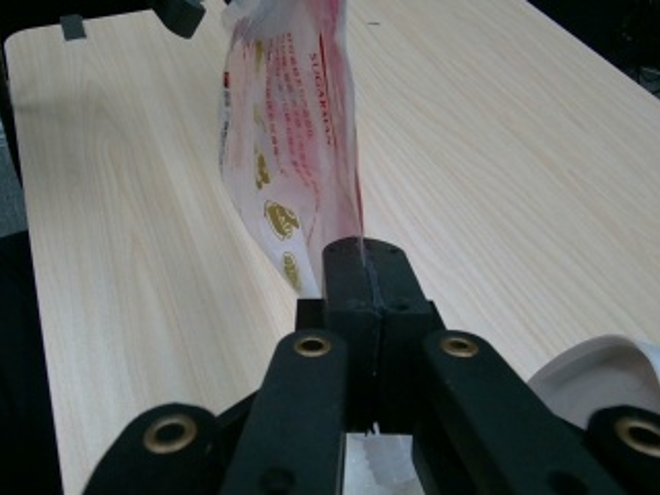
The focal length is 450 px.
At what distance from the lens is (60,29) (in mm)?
456

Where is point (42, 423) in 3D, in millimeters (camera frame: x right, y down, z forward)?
(-217, 133, 332)

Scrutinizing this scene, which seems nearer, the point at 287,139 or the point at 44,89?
the point at 287,139

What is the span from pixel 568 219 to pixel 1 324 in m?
0.467

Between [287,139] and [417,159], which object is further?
[417,159]

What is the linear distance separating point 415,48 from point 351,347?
47.6 centimetres

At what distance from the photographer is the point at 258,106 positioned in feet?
0.500

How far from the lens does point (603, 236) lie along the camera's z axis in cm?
35.9

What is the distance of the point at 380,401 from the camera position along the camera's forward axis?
8.2 centimetres

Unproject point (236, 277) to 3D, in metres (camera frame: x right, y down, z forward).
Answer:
(-0.065, 0.021, 0.309)

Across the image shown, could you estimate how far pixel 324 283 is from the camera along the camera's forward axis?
9.2cm

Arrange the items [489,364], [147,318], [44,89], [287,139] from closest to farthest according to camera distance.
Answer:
[489,364] → [287,139] → [147,318] → [44,89]

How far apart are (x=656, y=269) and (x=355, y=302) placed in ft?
1.171

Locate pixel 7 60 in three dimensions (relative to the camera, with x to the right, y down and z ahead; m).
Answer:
(-0.310, -0.180, 0.421)

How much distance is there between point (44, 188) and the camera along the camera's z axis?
1.111ft

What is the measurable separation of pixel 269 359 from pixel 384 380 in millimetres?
208

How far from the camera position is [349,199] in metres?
0.110

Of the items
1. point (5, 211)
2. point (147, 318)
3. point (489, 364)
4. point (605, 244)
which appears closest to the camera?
point (489, 364)

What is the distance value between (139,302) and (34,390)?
13.5 cm

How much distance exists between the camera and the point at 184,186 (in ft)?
1.152

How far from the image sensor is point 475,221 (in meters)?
0.356

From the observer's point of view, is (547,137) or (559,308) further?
(547,137)

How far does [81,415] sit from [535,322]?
29.1cm
